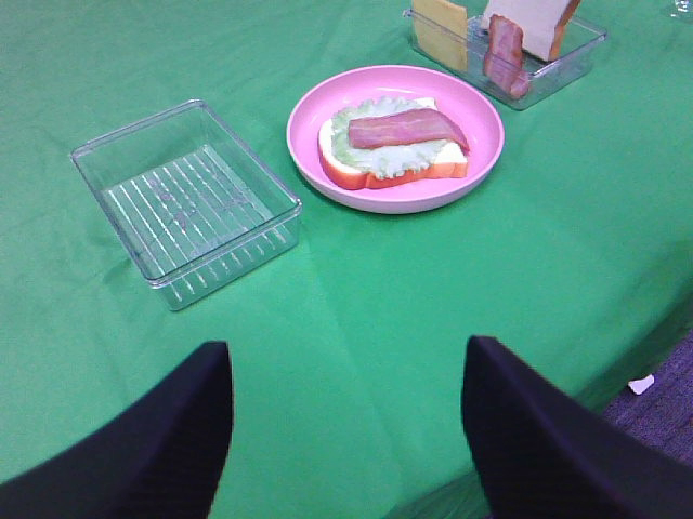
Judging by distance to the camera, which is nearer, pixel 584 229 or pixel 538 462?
pixel 538 462

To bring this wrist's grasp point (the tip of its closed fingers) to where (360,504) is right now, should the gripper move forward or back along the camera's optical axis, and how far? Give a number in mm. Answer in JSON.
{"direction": "forward", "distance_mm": 213}

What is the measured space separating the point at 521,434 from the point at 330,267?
14.47 inches

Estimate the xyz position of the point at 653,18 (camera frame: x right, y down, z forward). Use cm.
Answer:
(40.4, -28.4, 70.5)

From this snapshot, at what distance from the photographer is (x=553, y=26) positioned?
0.613 metres

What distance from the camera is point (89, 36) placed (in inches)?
28.38

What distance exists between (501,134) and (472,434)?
0.440 m

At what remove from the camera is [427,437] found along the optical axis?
359mm

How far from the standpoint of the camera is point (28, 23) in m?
0.749

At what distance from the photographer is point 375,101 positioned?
0.582 m

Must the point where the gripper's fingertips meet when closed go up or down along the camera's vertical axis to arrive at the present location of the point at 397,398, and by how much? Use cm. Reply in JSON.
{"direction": "down", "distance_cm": 8.3}

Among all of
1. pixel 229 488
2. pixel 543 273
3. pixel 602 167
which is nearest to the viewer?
pixel 229 488

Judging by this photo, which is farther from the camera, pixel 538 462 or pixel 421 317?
pixel 421 317

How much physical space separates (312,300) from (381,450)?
0.423ft

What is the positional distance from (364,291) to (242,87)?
1.065 ft

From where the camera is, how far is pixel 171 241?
47.6cm

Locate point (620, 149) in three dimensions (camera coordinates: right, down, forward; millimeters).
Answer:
(277, -87, 540)

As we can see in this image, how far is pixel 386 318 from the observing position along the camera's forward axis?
0.419 meters

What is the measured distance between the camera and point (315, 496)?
33.7 centimetres

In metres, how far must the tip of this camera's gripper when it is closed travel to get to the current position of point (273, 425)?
0.269

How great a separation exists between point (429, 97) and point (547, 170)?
147 millimetres

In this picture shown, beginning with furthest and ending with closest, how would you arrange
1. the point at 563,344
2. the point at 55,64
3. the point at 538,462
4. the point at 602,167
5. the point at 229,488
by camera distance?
the point at 55,64, the point at 602,167, the point at 563,344, the point at 229,488, the point at 538,462

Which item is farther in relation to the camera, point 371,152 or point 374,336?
point 371,152

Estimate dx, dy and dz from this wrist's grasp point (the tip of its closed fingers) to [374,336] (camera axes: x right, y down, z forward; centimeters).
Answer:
(2.3, 4.6, 28.8)

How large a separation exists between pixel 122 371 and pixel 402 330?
8.27 inches

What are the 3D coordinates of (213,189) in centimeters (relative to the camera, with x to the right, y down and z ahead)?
(-12.6, -4.5, 51.8)

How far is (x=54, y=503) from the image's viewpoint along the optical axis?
6.2 centimetres
